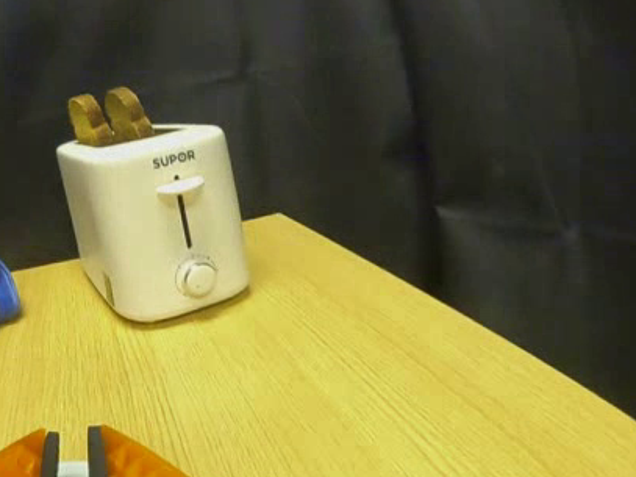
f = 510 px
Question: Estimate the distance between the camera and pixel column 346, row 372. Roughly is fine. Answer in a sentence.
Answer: That's 12in.

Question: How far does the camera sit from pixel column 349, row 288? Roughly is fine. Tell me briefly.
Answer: About 17in.

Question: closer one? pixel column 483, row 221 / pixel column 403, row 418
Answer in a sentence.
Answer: Pretty sure it's pixel column 403, row 418.

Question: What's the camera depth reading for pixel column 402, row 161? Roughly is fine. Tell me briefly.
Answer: 24in from the camera.

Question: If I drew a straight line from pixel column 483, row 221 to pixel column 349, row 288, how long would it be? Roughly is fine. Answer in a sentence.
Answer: My estimate is 9in.

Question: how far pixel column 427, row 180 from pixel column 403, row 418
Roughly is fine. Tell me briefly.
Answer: Around 15in, point to point.

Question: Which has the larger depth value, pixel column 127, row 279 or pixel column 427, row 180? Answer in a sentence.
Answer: Pixel column 427, row 180 is the farther one.

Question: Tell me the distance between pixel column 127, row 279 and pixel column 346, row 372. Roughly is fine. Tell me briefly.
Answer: About 8in apart.

